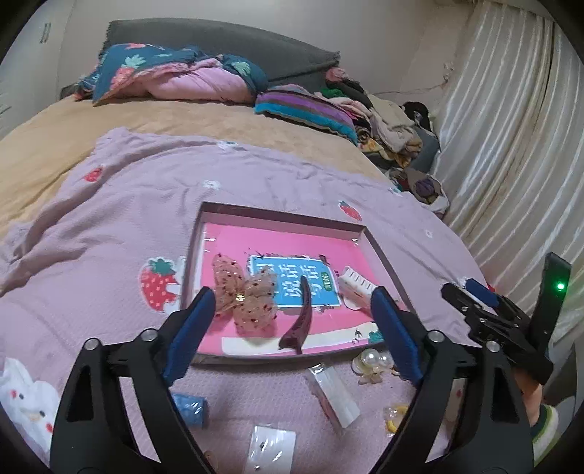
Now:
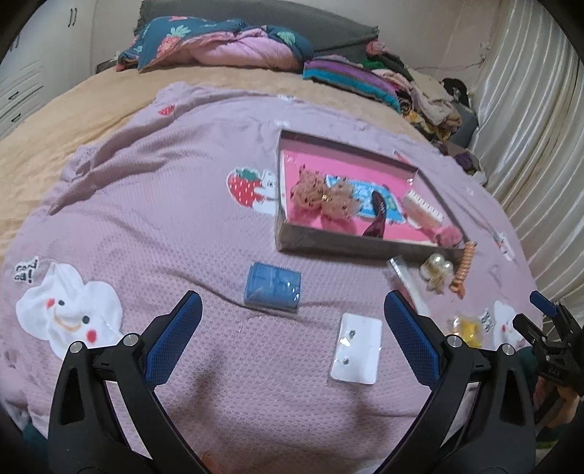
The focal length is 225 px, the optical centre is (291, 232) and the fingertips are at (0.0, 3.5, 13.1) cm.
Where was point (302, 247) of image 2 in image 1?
[211, 363]
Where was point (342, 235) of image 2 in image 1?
[251, 356]
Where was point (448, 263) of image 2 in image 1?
[384, 355]
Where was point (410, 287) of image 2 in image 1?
[333, 394]
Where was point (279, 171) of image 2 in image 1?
[193, 261]
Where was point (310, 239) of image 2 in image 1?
[215, 360]
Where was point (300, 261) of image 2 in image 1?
[209, 376]
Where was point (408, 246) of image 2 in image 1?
[333, 352]
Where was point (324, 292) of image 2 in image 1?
[233, 408]
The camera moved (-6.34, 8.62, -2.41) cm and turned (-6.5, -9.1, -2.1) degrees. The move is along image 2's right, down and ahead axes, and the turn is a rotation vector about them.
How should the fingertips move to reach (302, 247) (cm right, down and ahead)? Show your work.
Match in image 1: (211, 363)
Lens distortion: too large to triangulate
Estimated depth ≈ 22.5 cm
Right of the camera = (x - centre x) * depth / focal length = (302 - 291) * 22.5 / 225 = 1.1 cm
Down from the camera = (y - centre y) * depth / focal length = (247 - 232) * 22.5 / 225 = 1.5 cm
Offset = (right, down, depth) - fingertips = (1.1, 1.5, 22.5) - (0.0, 3.5, 13.1) = (1.1, -2.0, 9.4) cm
Between the fingers? no
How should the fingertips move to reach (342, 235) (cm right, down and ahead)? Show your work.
Match in image 1: (251, 356)
Lens distortion: too large to triangulate
Estimated depth ≈ 21.4 cm
Right of the camera ≈ 5.0 cm
Down from the camera ≈ 0.3 cm
Offset = (right, down, depth) - fingertips = (5.0, 0.3, 21.4) - (0.0, 3.5, 13.1) = (5.0, -3.2, 8.3) cm
Between the fingers? no
